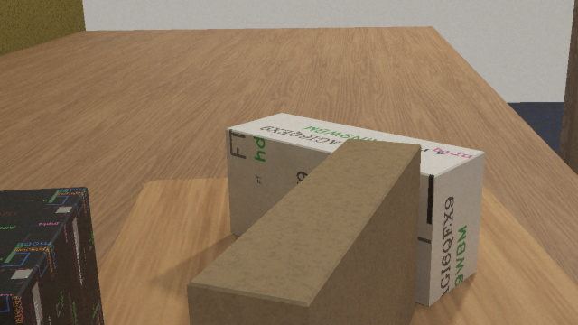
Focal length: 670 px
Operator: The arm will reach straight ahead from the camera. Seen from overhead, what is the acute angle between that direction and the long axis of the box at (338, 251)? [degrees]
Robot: approx. 22 deg
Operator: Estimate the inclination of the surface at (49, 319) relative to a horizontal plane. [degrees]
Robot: approx. 90 deg
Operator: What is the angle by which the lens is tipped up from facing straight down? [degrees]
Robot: approx. 72 deg
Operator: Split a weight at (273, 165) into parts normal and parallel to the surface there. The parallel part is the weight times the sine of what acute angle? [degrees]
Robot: approx. 90 deg
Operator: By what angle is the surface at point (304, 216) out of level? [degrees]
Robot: approx. 0 deg
